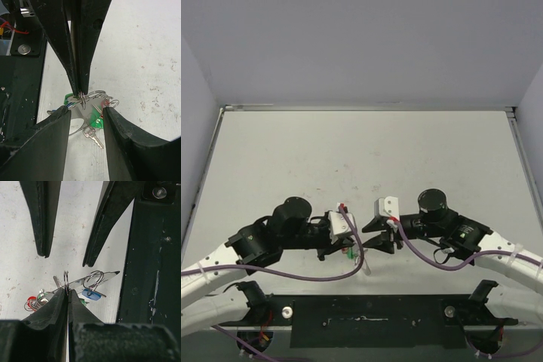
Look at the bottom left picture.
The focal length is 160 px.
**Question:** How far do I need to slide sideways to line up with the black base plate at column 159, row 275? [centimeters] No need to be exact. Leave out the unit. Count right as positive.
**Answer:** +18

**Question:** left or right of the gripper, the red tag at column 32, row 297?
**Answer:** left

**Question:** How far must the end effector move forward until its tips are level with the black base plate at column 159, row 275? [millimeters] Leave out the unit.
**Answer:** 122

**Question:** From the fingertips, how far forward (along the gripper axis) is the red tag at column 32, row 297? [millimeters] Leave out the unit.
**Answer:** 84

